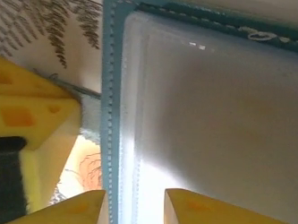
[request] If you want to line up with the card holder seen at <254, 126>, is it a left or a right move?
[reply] right
